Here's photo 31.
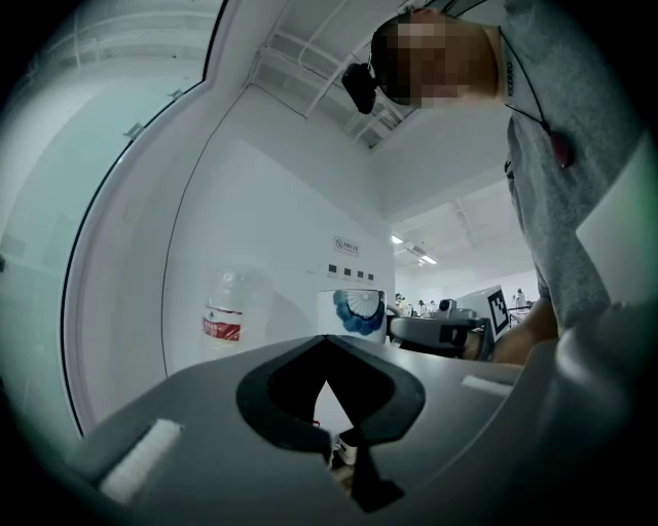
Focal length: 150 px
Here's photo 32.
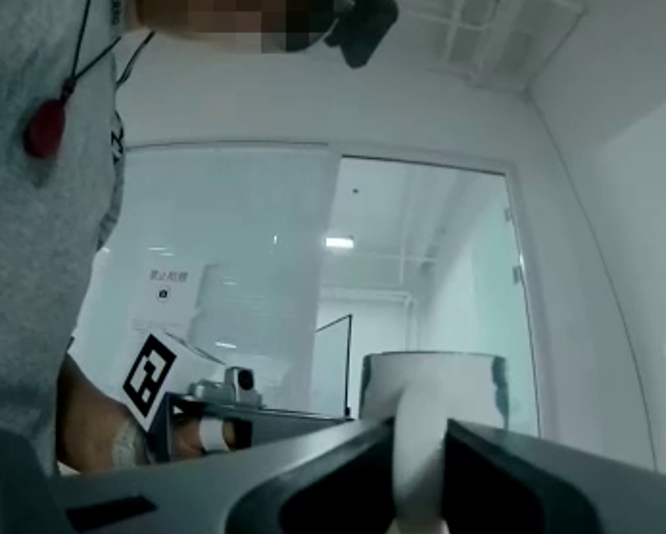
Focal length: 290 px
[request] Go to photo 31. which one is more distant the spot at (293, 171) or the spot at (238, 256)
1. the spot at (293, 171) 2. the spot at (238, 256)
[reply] 1.
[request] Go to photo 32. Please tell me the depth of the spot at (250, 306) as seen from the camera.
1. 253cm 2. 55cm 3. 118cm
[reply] 3.
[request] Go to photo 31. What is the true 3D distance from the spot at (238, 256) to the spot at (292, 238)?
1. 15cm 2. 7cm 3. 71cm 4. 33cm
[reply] 4.
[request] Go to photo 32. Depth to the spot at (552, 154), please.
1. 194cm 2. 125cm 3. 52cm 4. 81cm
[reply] 2.
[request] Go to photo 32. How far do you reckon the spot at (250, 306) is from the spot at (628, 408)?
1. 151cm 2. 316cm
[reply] 1.
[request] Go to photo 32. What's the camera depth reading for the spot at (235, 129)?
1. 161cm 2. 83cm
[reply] 1.
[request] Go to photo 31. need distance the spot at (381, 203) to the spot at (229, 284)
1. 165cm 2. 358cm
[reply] 1.
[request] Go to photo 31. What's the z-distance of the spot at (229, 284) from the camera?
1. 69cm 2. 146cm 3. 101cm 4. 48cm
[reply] 4.
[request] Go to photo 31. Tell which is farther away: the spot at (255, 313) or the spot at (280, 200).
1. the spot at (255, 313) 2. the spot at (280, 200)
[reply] 2.
